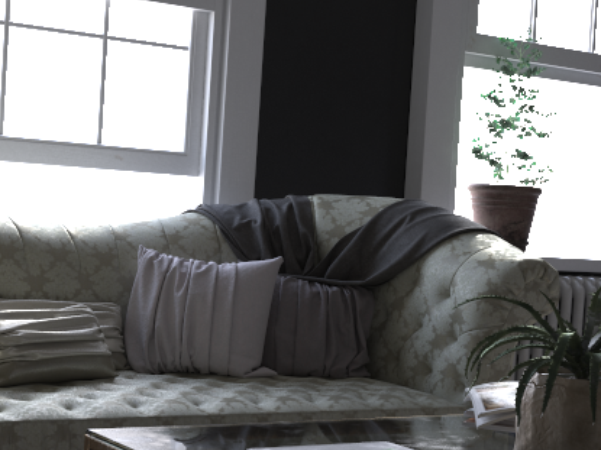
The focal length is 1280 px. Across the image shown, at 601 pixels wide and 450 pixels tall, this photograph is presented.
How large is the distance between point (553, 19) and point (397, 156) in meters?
1.19

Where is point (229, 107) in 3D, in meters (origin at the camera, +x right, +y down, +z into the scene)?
(-0.31, -0.51, 5.61)

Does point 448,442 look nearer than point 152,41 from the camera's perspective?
Yes

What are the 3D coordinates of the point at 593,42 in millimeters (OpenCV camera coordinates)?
(1555, -969, 6837)

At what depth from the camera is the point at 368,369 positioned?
16.2ft

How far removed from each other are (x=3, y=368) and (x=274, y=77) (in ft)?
7.80

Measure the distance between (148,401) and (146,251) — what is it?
93 centimetres

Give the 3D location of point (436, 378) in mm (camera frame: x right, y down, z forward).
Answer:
(487, 549, 4583)

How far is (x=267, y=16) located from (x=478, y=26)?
118 cm

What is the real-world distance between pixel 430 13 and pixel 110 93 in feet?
5.55

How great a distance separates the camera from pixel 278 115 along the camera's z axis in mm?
5908

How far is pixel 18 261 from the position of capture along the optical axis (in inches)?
179

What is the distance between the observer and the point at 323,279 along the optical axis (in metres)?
4.87

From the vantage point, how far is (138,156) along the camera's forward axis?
547 centimetres

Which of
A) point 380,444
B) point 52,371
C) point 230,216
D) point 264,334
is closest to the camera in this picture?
point 380,444

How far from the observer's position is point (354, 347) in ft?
15.6

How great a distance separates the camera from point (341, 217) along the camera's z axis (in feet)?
16.6

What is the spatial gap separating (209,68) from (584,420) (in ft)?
11.3

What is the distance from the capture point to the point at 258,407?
4.02 meters

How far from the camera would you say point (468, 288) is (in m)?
4.55

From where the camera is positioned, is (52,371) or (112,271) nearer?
(52,371)

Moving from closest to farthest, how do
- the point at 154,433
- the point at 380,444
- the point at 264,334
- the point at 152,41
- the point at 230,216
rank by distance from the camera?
the point at 380,444 → the point at 154,433 → the point at 264,334 → the point at 230,216 → the point at 152,41

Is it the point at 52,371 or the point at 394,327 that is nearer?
the point at 52,371
